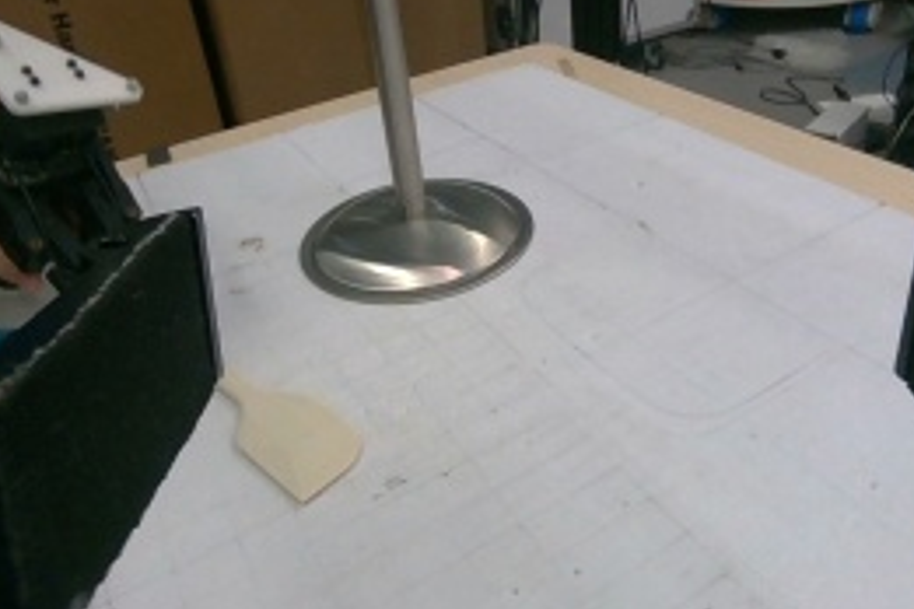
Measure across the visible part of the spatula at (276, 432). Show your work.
Actual span: about 3.9 cm
Edge pixels: (253, 460), (308, 397)
Span in the image = sqrt((308 - 253)^2 + (460 - 397)^2) = 84 px
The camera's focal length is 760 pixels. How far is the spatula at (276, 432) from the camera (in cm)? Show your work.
Depth = focal length * actual span / span in the image = 760 * 3.9 / 84 = 35.3 cm
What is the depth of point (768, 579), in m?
0.259
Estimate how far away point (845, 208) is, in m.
0.465
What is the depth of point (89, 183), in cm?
39.1
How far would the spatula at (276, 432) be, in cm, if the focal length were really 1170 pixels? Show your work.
Depth = focal length * actual span / span in the image = 1170 * 3.9 / 84 = 54.3 cm
